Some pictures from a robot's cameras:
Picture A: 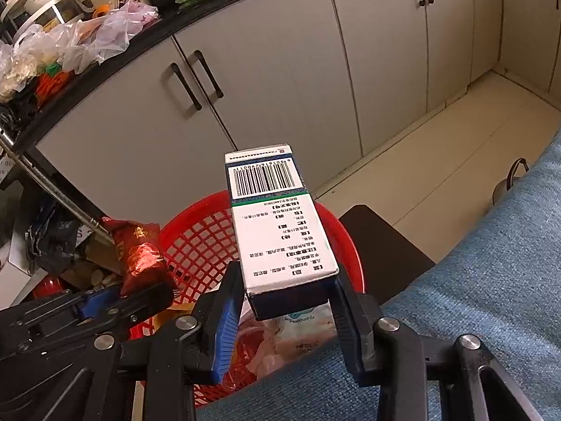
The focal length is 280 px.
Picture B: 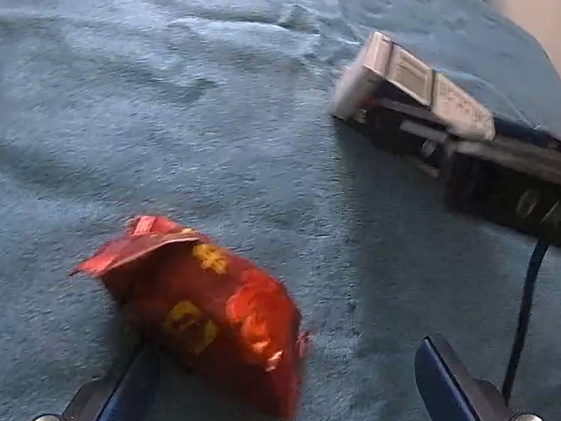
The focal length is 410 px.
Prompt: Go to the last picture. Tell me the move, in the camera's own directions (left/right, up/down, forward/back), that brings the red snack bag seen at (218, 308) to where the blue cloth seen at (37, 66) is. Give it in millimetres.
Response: left by 90, up by 91 and forward by 37

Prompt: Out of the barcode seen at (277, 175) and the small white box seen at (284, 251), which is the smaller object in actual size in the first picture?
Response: barcode

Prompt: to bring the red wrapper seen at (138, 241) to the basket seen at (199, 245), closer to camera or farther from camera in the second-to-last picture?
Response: farther

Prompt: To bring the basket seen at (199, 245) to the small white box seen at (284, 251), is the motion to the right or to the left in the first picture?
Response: right

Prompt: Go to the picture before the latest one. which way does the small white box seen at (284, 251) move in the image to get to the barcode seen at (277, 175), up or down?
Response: up

